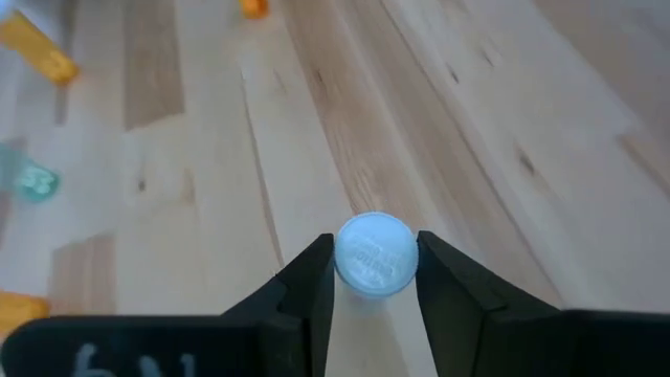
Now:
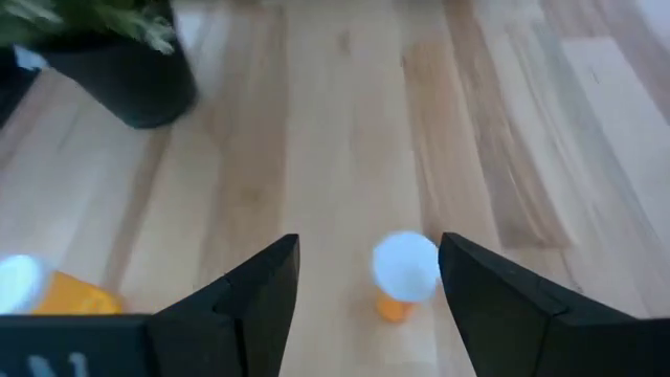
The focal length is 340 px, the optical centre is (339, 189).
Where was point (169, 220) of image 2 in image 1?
[96, 23]
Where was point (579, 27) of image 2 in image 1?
out of view
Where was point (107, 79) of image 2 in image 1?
out of view
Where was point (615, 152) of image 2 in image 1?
out of view
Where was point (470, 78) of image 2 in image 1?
out of view
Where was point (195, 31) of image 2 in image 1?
out of view
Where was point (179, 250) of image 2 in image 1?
[109, 34]
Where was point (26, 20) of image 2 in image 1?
out of view
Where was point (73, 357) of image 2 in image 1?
on the gripper
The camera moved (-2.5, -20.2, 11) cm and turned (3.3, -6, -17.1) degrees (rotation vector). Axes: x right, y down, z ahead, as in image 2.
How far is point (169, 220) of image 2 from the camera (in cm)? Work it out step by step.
Same point in image 1: (96, 23)
Lens distortion: small
With the camera's turn undone = (96, 23) rotated by (-3.3, 6, 17.1) degrees = (202, 2)
Parallax in y = 2 - 220 = -218 px
Pixels from centre = 2 - 189 = -187 px
Depth = (focal length * move down - pixels from centre * move ahead) / parallax = (340 * (-20.2) - (-187) * 11) / (-218) = (-6868 - (-2057)) / (-218) = -4811 / (-218) = 22.1 cm
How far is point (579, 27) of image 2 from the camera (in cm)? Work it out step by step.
Same point in image 1: out of view, so can't triangulate
Depth ~ 28.8 cm
